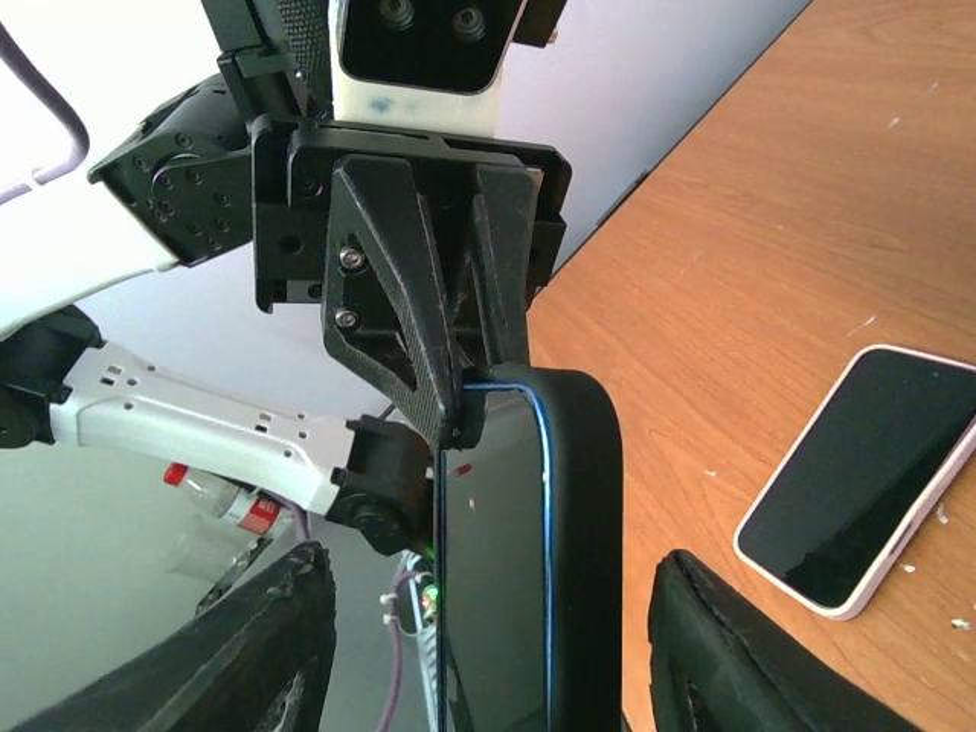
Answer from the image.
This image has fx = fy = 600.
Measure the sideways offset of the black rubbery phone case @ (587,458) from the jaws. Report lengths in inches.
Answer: 0.5 right
